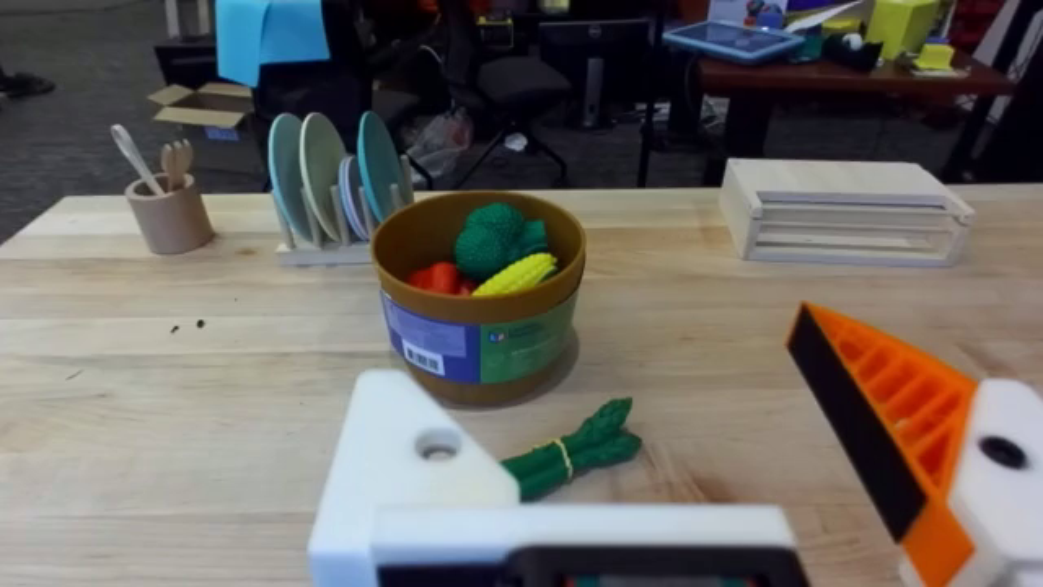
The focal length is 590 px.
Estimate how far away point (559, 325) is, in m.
0.38
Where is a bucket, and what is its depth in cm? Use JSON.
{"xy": [479, 344], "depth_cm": 35.3}
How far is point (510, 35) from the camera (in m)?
2.85
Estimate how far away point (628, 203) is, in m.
0.64
